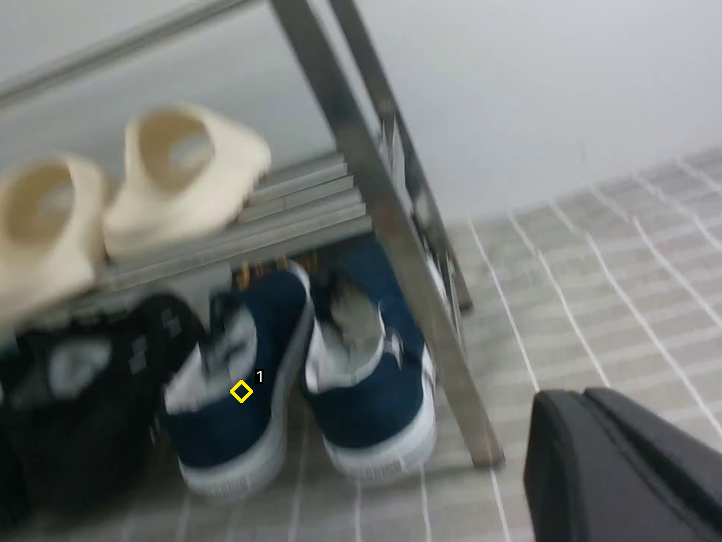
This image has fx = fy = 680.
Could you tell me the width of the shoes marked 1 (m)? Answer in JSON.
{"answer_m": 0.089}

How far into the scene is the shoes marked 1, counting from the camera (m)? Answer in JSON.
{"answer_m": 0.454}

